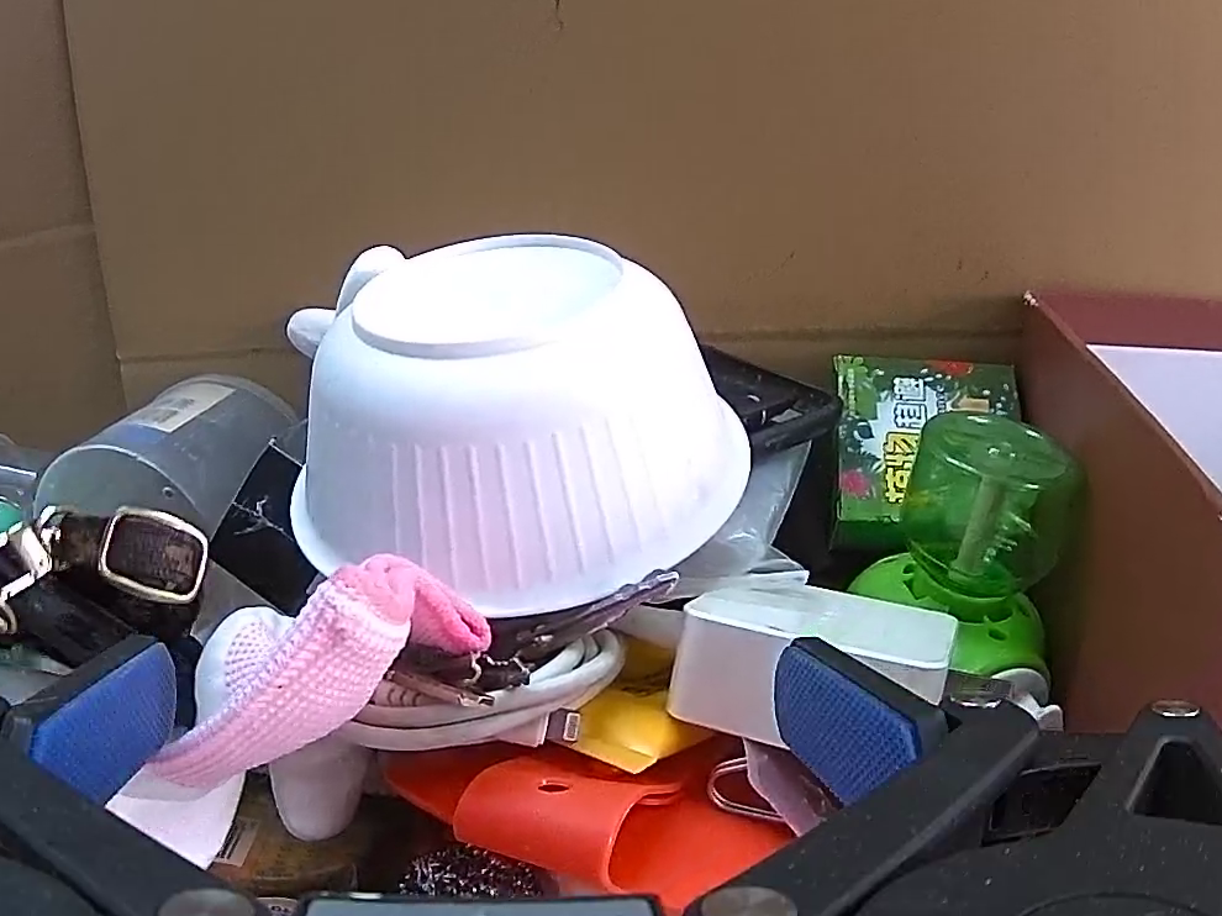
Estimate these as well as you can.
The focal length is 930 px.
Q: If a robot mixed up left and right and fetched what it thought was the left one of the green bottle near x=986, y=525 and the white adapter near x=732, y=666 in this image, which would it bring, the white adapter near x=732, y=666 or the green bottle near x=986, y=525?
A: the green bottle
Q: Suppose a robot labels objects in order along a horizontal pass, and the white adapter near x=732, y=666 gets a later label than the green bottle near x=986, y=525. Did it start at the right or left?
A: right
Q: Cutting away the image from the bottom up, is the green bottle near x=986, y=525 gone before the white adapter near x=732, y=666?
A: no
